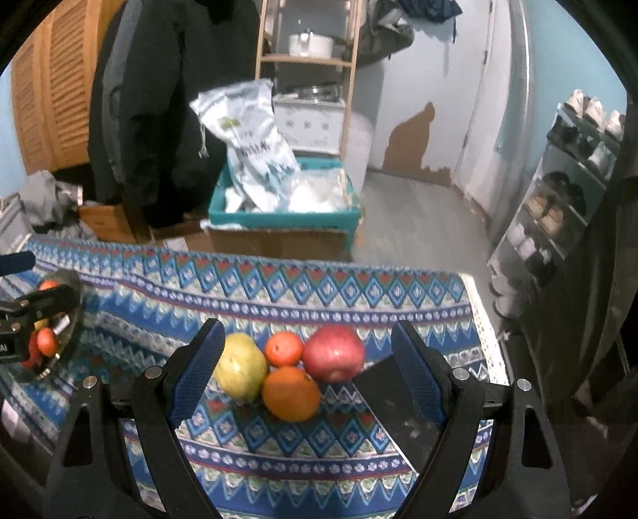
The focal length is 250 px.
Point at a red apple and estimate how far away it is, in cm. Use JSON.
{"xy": [333, 357], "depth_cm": 23.9}
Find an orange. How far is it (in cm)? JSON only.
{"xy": [291, 395], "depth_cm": 21.6}
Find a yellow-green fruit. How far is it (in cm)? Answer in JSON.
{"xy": [240, 372], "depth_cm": 22.4}
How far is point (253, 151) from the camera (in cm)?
54.6
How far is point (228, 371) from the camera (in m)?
0.223
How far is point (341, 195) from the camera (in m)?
0.546
